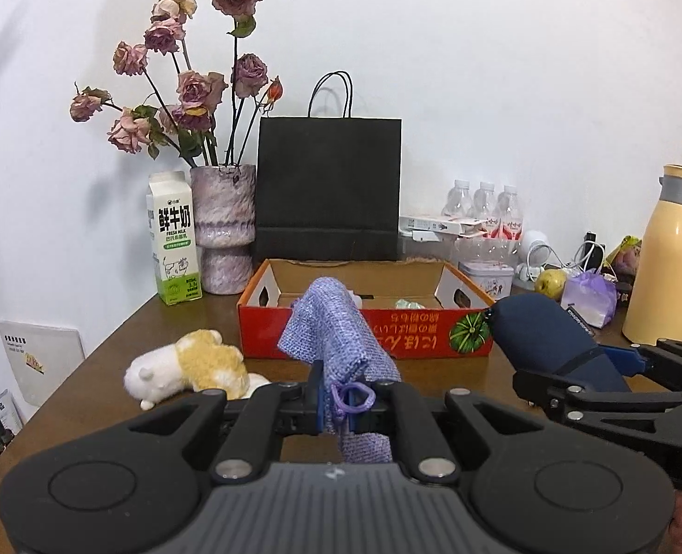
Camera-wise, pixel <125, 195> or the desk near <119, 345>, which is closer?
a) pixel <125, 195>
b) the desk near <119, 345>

b

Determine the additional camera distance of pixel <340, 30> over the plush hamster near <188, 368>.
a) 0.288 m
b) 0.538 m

a

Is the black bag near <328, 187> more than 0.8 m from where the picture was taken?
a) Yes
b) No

b

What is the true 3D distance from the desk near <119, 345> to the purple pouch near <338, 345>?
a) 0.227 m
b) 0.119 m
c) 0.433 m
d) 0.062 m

c

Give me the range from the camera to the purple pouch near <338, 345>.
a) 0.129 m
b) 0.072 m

a

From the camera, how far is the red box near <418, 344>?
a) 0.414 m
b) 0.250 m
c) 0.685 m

a

